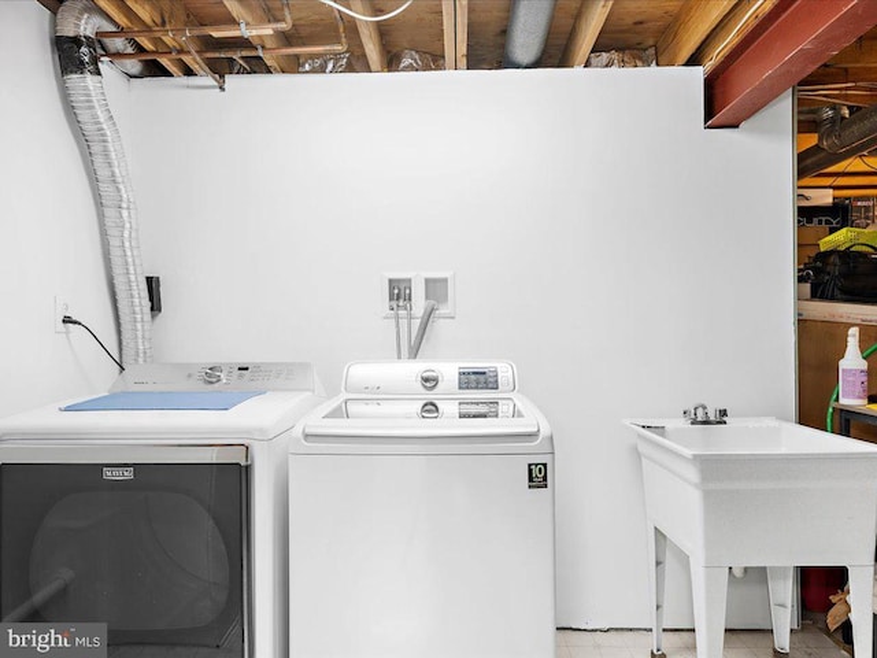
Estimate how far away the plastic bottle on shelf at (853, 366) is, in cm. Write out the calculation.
Edges: (853, 326), (853, 405)
Real size ≈ 30.4 cm
Size in the image = 405 - 326 = 79 px
Focal length ≈ 630 px
Distance = focal length × real size / size in the image = 630 × 30.4 / 79 = 242.4 cm
